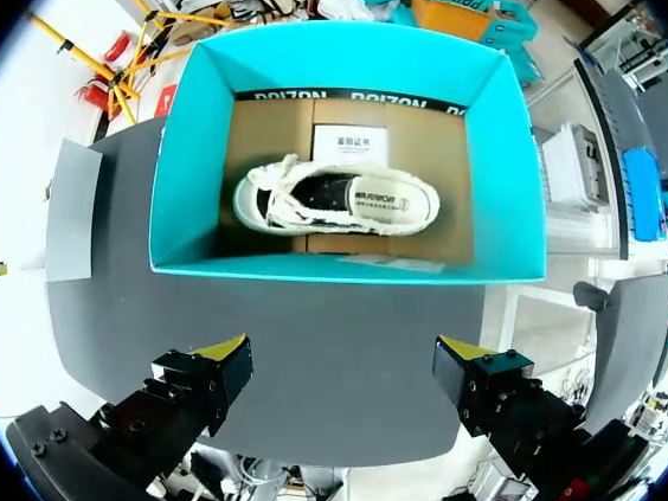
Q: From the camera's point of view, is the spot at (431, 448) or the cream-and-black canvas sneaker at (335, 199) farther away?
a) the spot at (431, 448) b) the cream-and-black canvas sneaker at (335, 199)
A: a
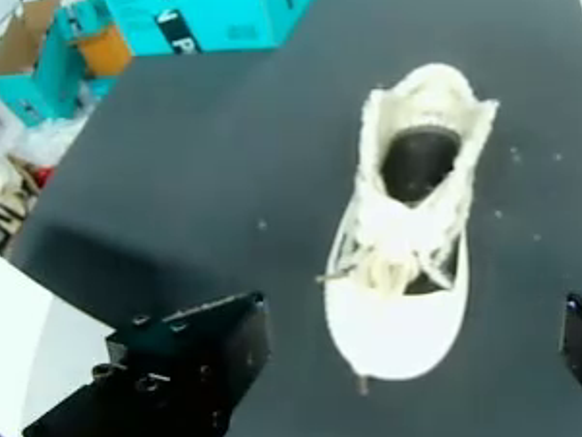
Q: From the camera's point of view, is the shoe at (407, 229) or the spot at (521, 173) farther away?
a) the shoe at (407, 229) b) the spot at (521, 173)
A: b
